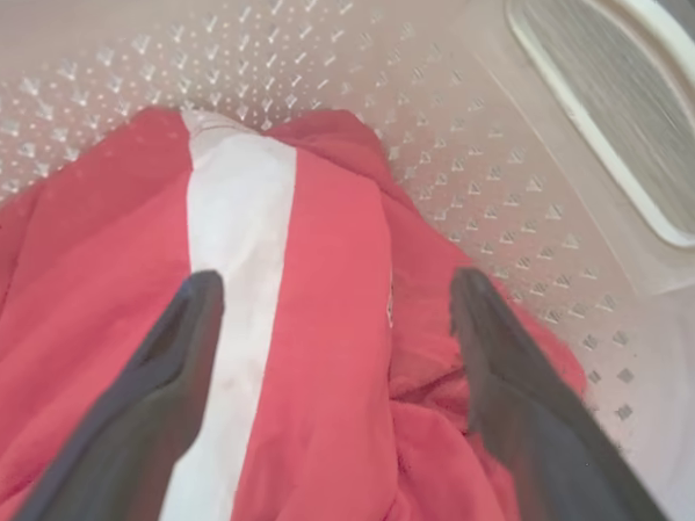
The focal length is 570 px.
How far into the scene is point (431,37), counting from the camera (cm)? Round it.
20 cm
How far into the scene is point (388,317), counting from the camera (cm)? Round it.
20 cm
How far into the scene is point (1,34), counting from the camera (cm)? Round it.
16 cm
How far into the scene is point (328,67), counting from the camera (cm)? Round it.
23 cm
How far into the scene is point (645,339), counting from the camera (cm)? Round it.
19 cm
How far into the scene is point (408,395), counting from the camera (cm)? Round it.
22 cm
